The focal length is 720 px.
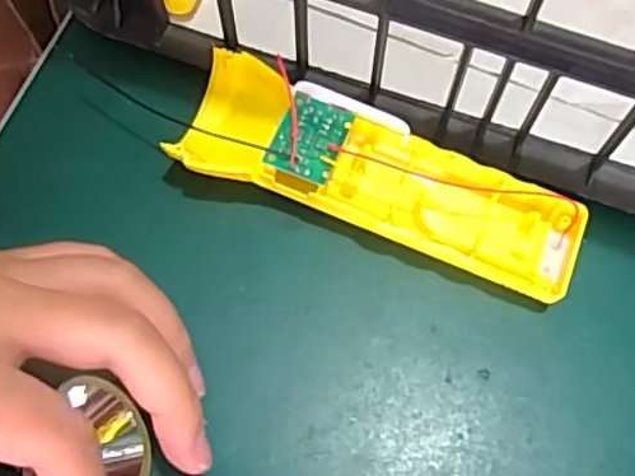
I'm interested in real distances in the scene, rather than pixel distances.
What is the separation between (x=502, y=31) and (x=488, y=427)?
0.144m

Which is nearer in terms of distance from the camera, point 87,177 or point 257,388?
point 257,388

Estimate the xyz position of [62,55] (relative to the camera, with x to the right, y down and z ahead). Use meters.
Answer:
(-0.111, -0.080, 0.321)

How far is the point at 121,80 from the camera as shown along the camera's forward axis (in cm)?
31.8

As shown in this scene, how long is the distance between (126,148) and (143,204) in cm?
2.6

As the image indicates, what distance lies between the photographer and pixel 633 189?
0.293 m

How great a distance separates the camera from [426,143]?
11.35 inches

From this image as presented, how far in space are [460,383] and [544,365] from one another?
0.035 m

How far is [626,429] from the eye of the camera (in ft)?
0.879

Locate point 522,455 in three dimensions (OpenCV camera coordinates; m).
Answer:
(0.076, 0.081, 0.264)

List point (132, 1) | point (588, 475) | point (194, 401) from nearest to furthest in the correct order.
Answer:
point (194, 401), point (588, 475), point (132, 1)

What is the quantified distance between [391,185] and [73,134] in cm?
13.7

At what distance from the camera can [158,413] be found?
0.205 metres

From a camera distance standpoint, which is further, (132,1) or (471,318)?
(132,1)

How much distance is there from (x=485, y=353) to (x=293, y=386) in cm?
7.6

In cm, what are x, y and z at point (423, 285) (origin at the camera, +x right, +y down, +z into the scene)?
(4.2, 1.9, 28.6)

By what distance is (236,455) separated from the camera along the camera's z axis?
26.3 centimetres

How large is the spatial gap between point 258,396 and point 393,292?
6.6 cm

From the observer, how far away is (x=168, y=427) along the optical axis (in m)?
0.206

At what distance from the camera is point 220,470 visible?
0.261 m

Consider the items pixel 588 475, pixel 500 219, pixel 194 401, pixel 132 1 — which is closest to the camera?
pixel 194 401

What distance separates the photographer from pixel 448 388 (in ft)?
0.894

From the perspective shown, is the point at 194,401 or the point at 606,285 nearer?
the point at 194,401
